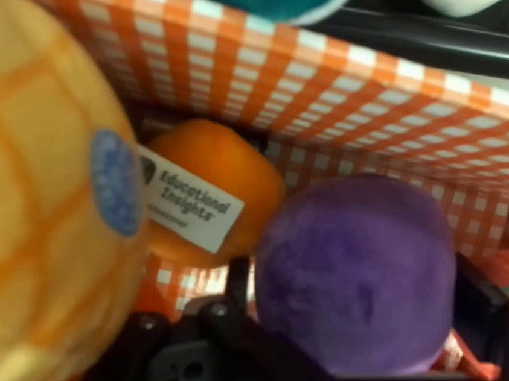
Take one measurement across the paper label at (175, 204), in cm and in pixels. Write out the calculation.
Physical size ≈ 1.8 cm
Endpoints: (164, 226), (193, 174)
Size in pixels = √((193 - 164)² + (226 - 174)²) = 60 px
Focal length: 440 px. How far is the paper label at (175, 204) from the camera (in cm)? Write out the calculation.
Depth = focal length · physical size / size in pixels = 440 · 1.8 / 60 = 13.2 cm
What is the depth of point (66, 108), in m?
0.070
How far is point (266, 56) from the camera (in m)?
0.085
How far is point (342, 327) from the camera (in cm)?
12.1
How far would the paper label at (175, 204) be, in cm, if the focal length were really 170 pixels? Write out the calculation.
Depth = focal length · physical size / size in pixels = 170 · 1.8 / 60 = 5.1 cm
